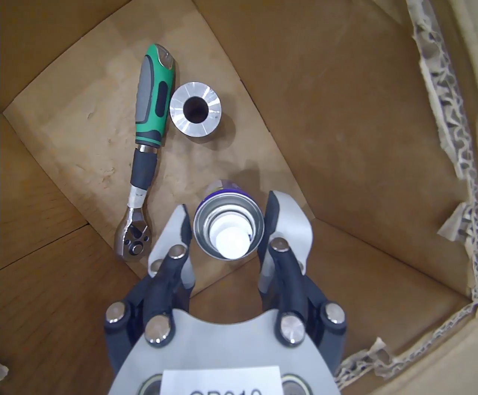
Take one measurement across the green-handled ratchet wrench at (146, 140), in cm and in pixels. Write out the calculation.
Real size ≈ 20.3 cm
Edges: (130, 261), (159, 45)
Size in pixels = √((159 − 130)² + (261 − 45)²) = 218 px
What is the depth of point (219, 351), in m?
0.061
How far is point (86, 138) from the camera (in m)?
0.178
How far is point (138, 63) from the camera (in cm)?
16.8
